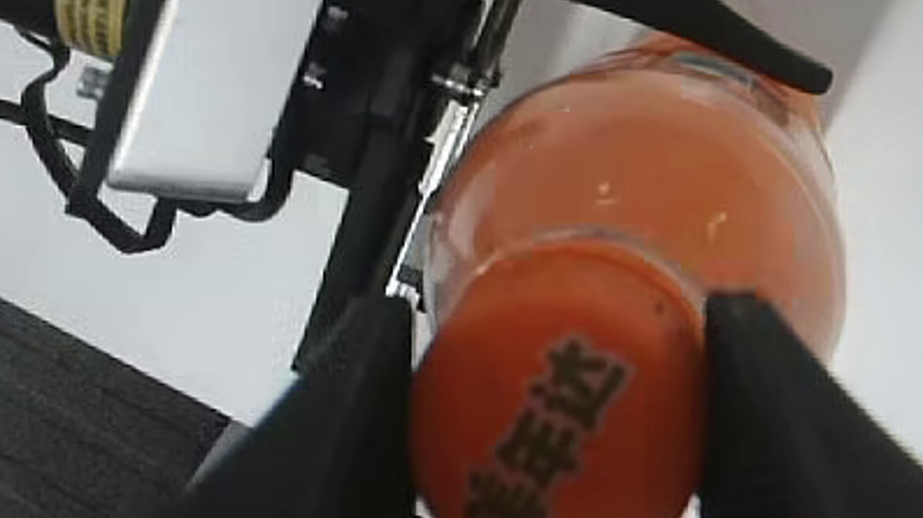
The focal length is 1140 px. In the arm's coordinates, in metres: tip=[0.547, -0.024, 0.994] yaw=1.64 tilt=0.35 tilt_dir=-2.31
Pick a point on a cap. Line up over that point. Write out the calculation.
Cap: at (549, 440)
Spot straight below the gripper: (563, 385)
Gap right in the image ≈ 0.003 m
Gap up in the image ≈ 0.003 m
Image right, in the arm's axes = (cos(yaw), sin(yaw)) = (cos(1.64), sin(1.64)) = (-0.069, 0.998)
Image up, in the arm's axes = (-sin(yaw), cos(yaw)) = (-0.998, -0.069)
Move = gap right × image right + gap up × image up = 0.003 × (-0.069, 0.998) + 0.003 × (-0.998, -0.069) = (-0.003, 0.003) m
Goal = tip + move = (0.547, -0.024) + (-0.003, 0.003) = (0.544, -0.021) m
Distance to move = √((-0.003)² + 0.003²) = 0.004 m
Lined up before the move (within 0.02 m)? 0.004 < 0.02, so yes
